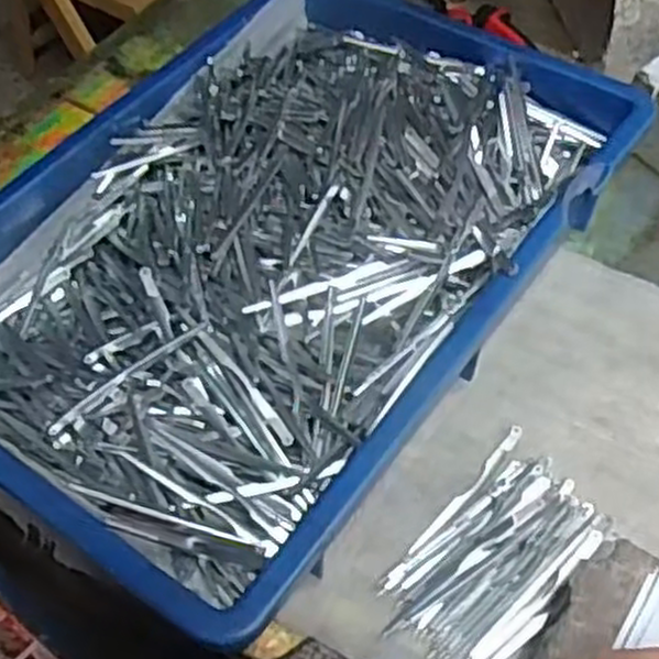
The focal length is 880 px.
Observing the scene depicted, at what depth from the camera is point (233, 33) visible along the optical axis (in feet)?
1.96

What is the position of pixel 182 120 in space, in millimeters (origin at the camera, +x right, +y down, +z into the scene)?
(-97, -137, 579)

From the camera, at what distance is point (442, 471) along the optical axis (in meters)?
0.48

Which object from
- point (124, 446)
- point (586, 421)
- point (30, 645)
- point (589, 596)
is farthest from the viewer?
point (30, 645)

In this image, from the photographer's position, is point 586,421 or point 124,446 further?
point 586,421

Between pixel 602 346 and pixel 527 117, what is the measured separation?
0.15m

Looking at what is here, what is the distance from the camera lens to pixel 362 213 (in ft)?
1.69

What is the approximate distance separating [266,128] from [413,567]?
0.28 metres

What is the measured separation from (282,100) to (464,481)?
26.2 centimetres

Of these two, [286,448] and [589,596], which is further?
[286,448]

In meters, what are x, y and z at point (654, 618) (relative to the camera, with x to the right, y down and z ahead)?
(0.145, 0.129, 0.393)

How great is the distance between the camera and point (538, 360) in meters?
0.53

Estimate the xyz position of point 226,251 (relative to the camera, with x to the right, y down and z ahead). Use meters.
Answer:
(-0.059, -0.044, 0.500)

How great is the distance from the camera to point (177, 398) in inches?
18.87

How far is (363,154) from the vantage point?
1.717ft

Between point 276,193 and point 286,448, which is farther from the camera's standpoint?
point 276,193

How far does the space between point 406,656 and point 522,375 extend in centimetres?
18.0

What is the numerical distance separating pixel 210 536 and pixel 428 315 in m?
0.17

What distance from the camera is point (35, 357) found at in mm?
493

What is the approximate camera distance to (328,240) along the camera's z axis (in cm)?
51.1

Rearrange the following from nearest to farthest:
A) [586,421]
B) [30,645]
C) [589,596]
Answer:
[589,596] → [586,421] → [30,645]

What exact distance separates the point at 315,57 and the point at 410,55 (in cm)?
6.5

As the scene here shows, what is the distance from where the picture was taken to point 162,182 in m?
0.53
